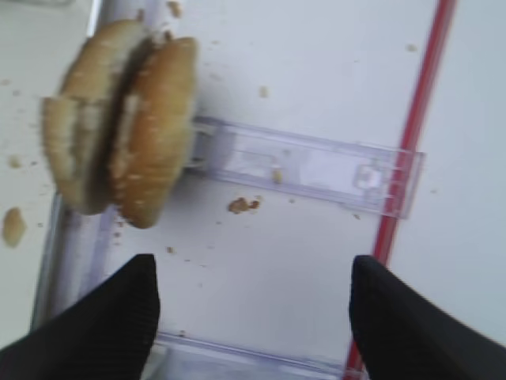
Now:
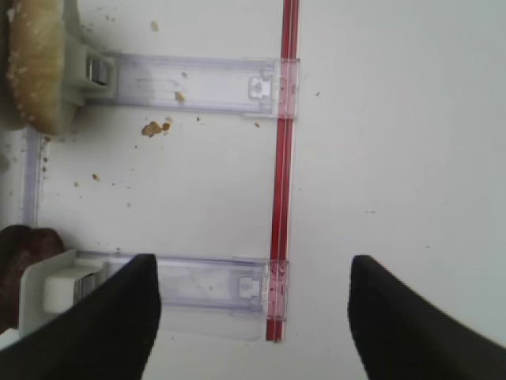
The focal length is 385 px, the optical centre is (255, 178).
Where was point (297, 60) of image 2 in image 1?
[418, 153]
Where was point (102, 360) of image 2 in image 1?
on the gripper
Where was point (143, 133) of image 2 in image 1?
[229, 209]
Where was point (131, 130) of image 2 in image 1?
[216, 204]
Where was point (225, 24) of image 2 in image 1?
[340, 101]
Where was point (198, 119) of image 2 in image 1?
[292, 201]
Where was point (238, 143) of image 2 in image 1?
[334, 236]
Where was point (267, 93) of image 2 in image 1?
[376, 185]
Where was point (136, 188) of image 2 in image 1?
[214, 269]
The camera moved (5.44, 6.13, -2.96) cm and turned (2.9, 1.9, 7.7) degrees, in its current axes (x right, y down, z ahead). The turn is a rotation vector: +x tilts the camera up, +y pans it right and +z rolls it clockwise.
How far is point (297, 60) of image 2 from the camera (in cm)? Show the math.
Same point in image 1: (418, 153)
Lens distortion: small
With the camera's turn undone = (418, 153) rotated by (-2.9, -1.9, -7.7) degrees = (399, 152)
Shift in x = 399 - 297 = 102 px
Pixels from centre = 399 - 255 = 144 px
Depth = (focal length * move right - pixels from centre * move ahead) / shift = (385 * 5.44 - 144 * (-2.96)) / 102 = (2094.4 - (-426.24)) / 102 = 2520.64 / 102 = 24.7 cm
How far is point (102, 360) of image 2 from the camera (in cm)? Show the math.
Same point in image 1: it moves with the camera, so can't triangulate
Depth by eye: about 8.4 cm
